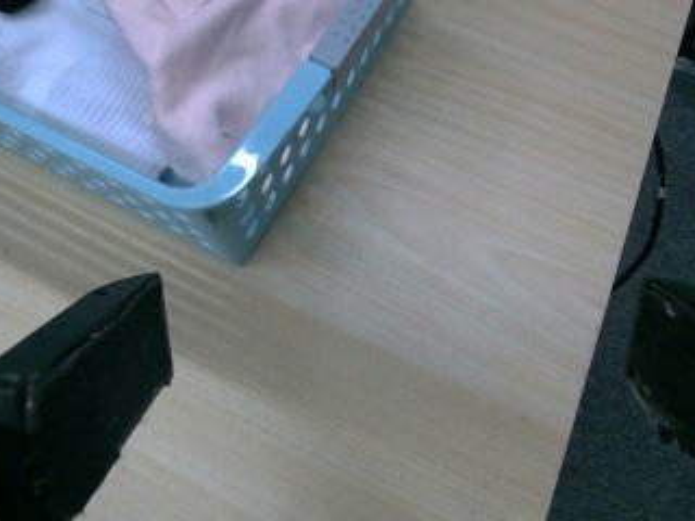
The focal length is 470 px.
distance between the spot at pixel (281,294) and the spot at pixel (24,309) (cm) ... 11
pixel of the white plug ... Not in the image.
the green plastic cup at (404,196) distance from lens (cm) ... Not in frame.
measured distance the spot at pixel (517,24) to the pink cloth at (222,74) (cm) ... 17
